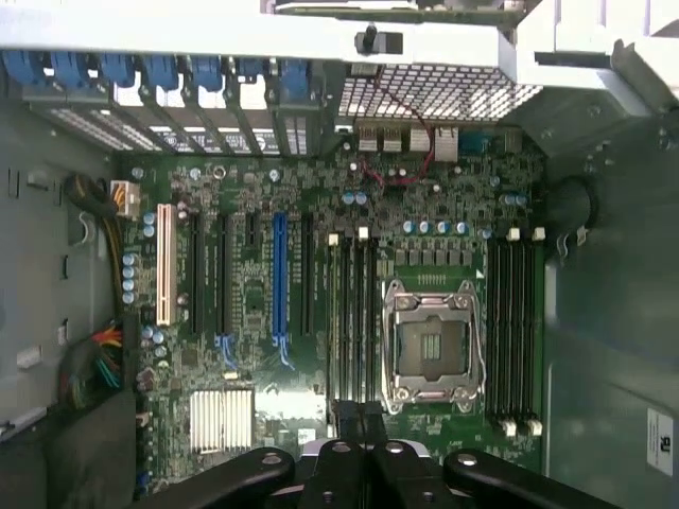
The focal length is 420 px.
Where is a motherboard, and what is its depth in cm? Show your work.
Pixel: (293, 285)
Edge pixels: (141, 318), (541, 301)
Span in the image = √((541 − 141)² + (318 − 301)²) = 400 px
Actual span ≈ 30.7 cm
Distance from the camera = focal length × actual span / span in the image = 420 × 30.7 / 400 = 32.2 cm
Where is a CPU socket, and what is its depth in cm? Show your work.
Pixel: (432, 360)
Edge pixels: (433, 293), (433, 402)
Span in the image = 402 − 293 = 109 px
Actual span ≈ 8.4 cm
Distance from the camera = focal length × actual span / span in the image = 420 × 8.4 / 109 = 32.4 cm
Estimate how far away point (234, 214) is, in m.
0.314
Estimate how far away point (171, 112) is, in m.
0.221
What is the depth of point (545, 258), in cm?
33.3
